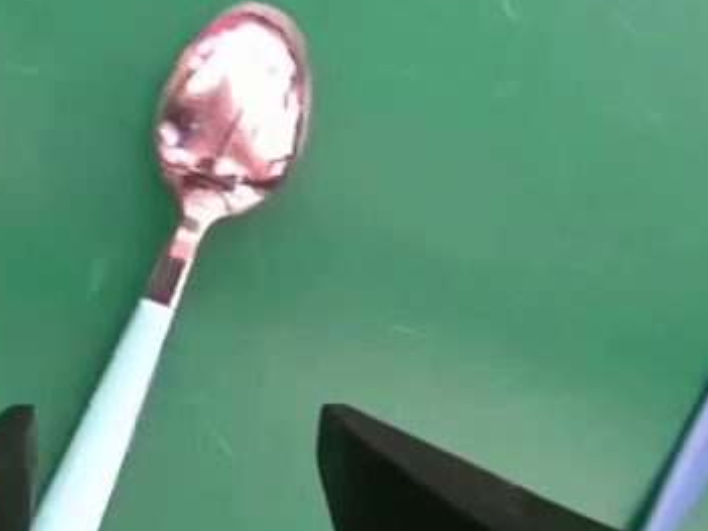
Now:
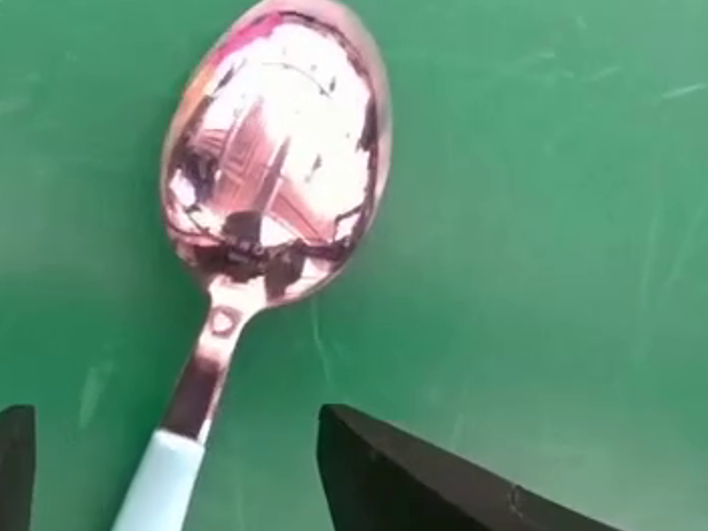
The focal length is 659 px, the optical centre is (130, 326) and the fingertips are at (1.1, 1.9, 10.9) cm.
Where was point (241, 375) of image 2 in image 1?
[201, 264]
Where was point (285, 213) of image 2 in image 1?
[237, 155]
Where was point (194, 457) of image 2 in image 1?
[166, 318]
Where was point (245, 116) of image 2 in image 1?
[216, 87]
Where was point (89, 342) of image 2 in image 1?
[97, 236]
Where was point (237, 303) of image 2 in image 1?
[200, 215]
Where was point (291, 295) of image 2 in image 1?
[238, 210]
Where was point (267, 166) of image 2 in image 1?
[228, 123]
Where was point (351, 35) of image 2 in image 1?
[290, 34]
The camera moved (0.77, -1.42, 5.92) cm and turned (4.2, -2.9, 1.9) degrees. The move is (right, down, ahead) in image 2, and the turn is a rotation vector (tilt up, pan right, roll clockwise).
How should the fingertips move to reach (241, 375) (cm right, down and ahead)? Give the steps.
Same point in image 1: (201, 264)
Lens distortion: small
With the camera's turn undone = (201, 264) rotated by (-4.2, 2.9, -1.9) degrees = (233, 309)
Disparity in y = 309 - 375 = -66 px
Pixels from centre = 309 - 326 = -17 px
Depth = (focal length * move down - pixels from centre * move ahead) / disparity = (659 * (-1.42) - (-17) * 5.92) / (-66) = (-935.78 - (-100.64)) / (-66) = -835.14 / (-66) = 12.7 cm
Right of the camera = (x - centre x) * depth / focal length = (241 - 130) * 12.7 / 659 = 2.1 cm
Down from the camera = (y - centre y) * depth / focal length = (375 - 326) * 12.7 / 659 = 0.9 cm
Offset = (right, down, depth) - fingertips = (2.1, 0.9, 12.7) - (1.1, 1.9, 10.9) = (1.0, -1.0, 1.8) cm
Would closing now pinch that exact spot? no
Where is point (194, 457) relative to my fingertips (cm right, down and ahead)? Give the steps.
Same point in image 1: (166, 318)
Lens distortion: small
With the camera's turn undone = (166, 318) rotated by (-4.2, 2.9, -1.9) degrees = (200, 365)
Disparity in y = 365 - 457 = -92 px
Pixels from centre = 365 - 326 = 39 px
Depth = (focal length * move down - pixels from centre * move ahead) / disparity = (659 * (-1.42) - 39 * 5.92) / (-92) = (-935.78 - 230.88) / (-92) = -1166.66 / (-92) = 12.7 cm
Right of the camera = (x - centre x) * depth / focal length = (194 - 130) * 12.7 / 659 = 1.2 cm
Down from the camera = (y - centre y) * depth / focal length = (457 - 326) * 12.7 / 659 = 2.5 cm
Offset = (right, down, depth) - fingertips = (1.2, 2.5, 12.7) - (1.1, 1.9, 10.9) = (0.1, 0.6, 1.8) cm
Would closing now pinch that exact spot? maybe
